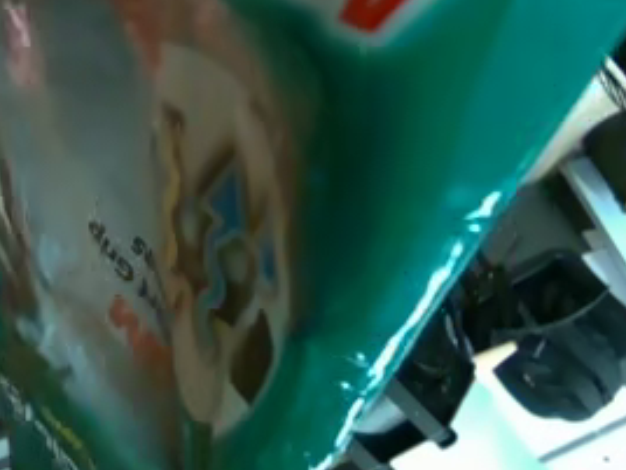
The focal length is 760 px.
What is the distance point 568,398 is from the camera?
236.9cm

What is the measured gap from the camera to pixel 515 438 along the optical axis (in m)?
0.418

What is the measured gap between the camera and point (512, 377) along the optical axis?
240.4 cm

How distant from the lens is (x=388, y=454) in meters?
0.420

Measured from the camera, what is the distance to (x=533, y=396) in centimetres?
242.2

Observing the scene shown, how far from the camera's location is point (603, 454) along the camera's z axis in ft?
8.970

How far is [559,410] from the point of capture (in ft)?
7.869

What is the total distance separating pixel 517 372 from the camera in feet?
7.822
